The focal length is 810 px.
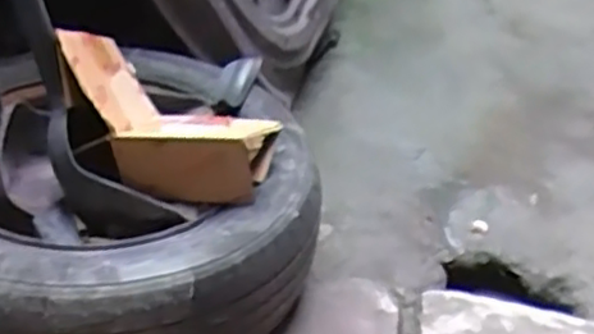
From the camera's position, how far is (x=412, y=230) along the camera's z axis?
1.29m

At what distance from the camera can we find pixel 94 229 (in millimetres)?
972

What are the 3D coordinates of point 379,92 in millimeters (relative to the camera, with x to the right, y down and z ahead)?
(157, -142, 1580)

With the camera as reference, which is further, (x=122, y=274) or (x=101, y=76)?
(x=101, y=76)

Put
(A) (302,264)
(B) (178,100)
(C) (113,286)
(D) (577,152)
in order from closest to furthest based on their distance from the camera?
1. (C) (113,286)
2. (A) (302,264)
3. (B) (178,100)
4. (D) (577,152)

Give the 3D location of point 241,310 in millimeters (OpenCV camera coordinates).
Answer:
(-62, 160, 900)

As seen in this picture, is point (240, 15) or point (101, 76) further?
point (240, 15)

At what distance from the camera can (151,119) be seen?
1054 mm

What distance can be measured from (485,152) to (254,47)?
45.6cm

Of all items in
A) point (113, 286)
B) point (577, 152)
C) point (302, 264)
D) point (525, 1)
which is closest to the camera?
point (113, 286)

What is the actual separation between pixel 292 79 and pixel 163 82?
0.32 meters

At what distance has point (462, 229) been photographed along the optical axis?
1.31 meters

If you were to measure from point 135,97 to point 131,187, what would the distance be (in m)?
0.15

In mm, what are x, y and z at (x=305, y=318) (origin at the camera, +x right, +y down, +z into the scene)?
(11, 197, 1055)

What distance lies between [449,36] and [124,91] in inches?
36.06

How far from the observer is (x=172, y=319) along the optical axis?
0.85 m

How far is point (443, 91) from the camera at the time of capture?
1.63 metres

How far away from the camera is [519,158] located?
1.45 meters

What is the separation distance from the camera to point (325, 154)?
1.39 m

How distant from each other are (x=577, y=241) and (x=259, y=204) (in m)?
0.61

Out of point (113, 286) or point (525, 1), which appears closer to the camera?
point (113, 286)

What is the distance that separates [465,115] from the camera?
1.56 meters

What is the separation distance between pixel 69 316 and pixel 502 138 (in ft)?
3.07
